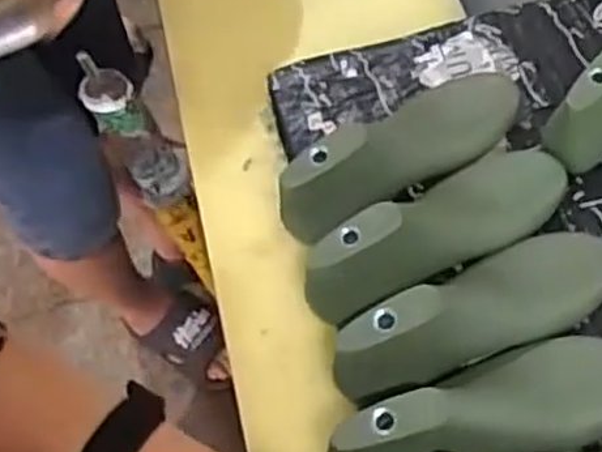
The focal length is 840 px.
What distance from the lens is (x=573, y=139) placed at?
60.0cm

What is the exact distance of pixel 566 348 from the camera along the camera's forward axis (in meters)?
0.535

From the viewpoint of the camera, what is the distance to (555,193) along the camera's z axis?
608 millimetres

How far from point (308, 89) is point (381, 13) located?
159 millimetres

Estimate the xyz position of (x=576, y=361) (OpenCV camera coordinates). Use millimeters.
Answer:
(175, 86, 514)

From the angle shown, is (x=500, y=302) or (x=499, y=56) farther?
(x=499, y=56)

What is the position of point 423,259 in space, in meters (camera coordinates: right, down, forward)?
(0.084, 0.023, 0.570)

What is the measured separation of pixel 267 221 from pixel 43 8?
0.736ft

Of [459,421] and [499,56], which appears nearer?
[459,421]

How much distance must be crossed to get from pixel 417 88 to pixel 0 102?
397 mm

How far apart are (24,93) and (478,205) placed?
0.487 m

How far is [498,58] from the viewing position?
70.5 cm

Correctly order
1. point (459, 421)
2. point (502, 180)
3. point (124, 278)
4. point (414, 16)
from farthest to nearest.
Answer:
point (124, 278) > point (414, 16) > point (502, 180) > point (459, 421)

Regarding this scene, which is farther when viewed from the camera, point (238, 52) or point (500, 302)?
point (238, 52)

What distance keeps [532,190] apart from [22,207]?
59.1 centimetres

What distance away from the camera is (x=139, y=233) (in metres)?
1.638

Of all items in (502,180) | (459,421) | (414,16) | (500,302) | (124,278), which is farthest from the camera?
(124,278)

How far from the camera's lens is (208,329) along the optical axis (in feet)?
4.701

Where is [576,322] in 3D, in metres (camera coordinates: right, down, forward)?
(0.189, 0.066, 0.554)

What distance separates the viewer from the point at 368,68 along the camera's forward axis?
0.728 meters

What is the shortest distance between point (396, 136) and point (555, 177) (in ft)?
0.421

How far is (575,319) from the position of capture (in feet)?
1.808

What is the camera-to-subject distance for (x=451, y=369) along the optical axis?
1.782ft
